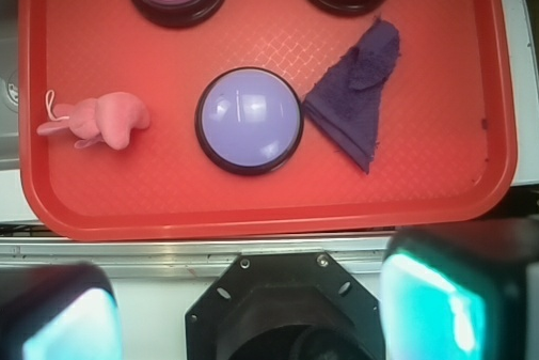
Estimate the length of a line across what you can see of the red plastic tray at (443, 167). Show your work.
True span ≈ 40.8 cm
Opposite edges: (20, 69), (507, 63)
Span in pixels = √((507 - 20)² + (69 - 63)²) = 487 px
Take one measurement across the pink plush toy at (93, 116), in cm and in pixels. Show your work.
True span ≈ 3.4 cm
Opposite edges: (93, 144), (94, 99)
Span in pixels = √((94 - 93)² + (144 - 99)²) = 45 px
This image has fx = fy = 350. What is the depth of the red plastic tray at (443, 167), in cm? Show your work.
Depth = focal length × true span / span in pixels = 350 × 40.8 / 487 = 29.3 cm
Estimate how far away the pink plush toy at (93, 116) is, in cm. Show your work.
Depth = focal length × true span / span in pixels = 350 × 3.4 / 45 = 26.4 cm
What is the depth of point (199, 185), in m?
0.29
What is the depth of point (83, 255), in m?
0.28
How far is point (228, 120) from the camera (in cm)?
26.7
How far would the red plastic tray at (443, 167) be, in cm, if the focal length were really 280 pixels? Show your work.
Depth = focal length × true span / span in pixels = 280 × 40.8 / 487 = 23.5 cm
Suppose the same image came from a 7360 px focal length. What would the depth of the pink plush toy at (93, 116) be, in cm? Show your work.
Depth = focal length × true span / span in pixels = 7360 × 3.4 / 45 = 556.1 cm
